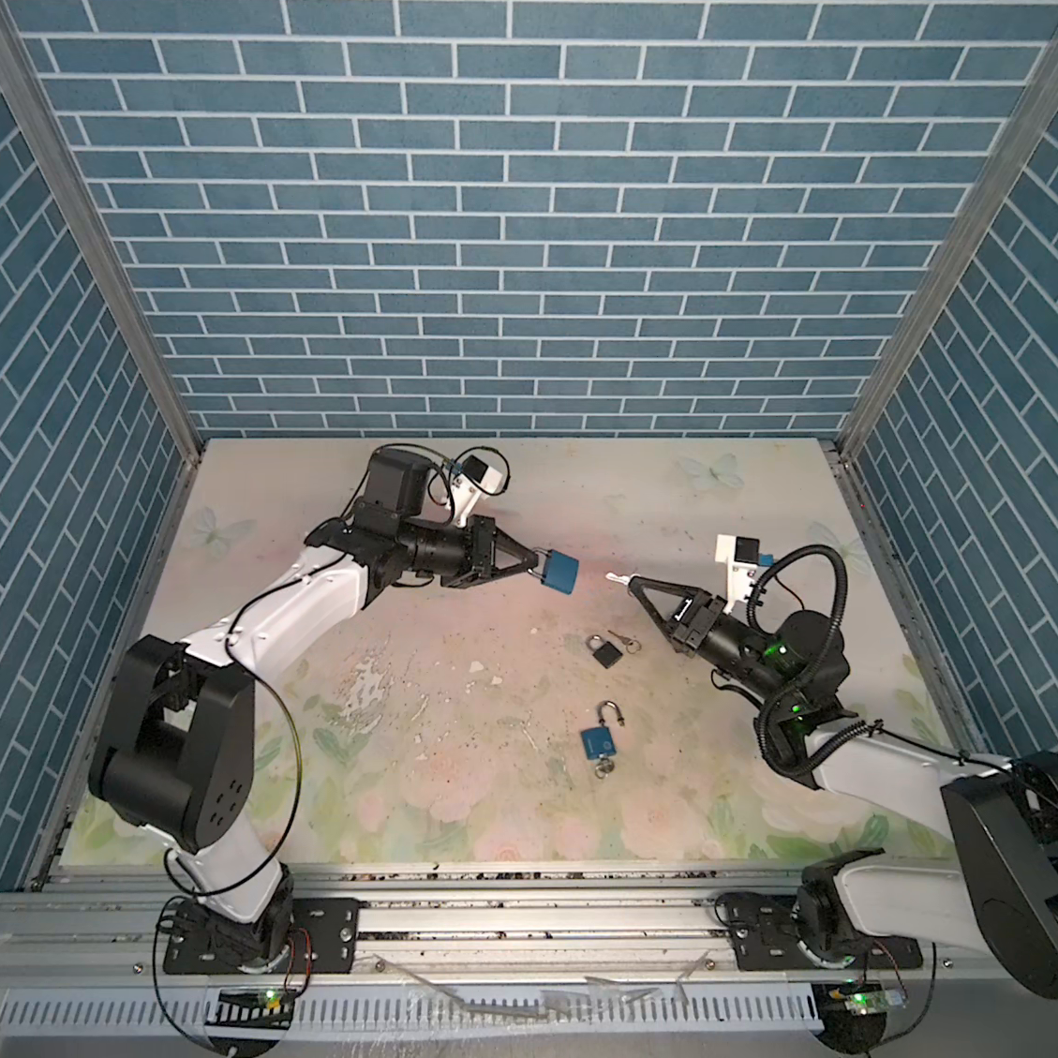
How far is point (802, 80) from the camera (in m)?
0.814
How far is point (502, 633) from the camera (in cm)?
100.0
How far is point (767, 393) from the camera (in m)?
1.189
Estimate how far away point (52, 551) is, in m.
0.881
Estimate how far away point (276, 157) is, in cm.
88.5
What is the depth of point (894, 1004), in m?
0.705
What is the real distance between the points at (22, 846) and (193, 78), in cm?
93.8
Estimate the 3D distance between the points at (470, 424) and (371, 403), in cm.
18.0
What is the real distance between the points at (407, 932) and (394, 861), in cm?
7.5
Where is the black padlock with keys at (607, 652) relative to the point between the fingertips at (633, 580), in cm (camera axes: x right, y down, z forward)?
0.0, 12.1, 17.8
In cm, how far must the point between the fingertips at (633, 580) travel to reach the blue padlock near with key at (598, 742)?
23.4
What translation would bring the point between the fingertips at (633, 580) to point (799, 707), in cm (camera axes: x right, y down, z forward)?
14.2, 11.2, -11.7
